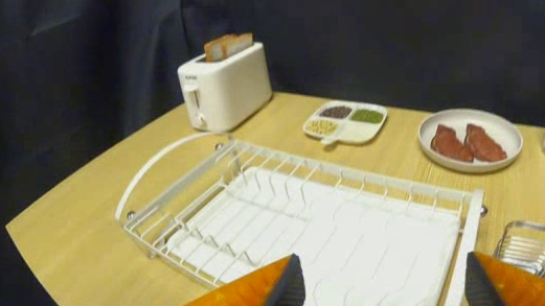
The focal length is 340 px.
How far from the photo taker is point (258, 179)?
55.3cm

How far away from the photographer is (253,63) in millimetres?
749

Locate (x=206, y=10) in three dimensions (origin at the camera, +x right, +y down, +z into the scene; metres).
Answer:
(-0.251, -0.524, 1.049)

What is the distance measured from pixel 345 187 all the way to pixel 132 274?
34.8 centimetres

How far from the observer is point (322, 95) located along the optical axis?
947 millimetres

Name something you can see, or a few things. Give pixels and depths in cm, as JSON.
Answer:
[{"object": "rack", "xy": [318, 234], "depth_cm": 42.3}]

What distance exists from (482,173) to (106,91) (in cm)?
110.9

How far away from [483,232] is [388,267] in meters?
0.142

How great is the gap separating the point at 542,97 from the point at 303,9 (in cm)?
64.2

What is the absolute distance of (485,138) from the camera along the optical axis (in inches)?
20.74

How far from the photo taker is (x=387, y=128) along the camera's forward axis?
65.8 cm

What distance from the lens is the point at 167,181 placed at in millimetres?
619

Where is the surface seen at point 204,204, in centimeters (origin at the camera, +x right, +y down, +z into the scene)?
(-11.0, 9.1, 52.9)

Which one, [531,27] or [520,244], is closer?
[520,244]

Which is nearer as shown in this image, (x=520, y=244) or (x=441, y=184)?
(x=520, y=244)

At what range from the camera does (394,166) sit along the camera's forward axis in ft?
1.786

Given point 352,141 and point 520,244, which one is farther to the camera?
point 352,141

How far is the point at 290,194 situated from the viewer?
1.659ft
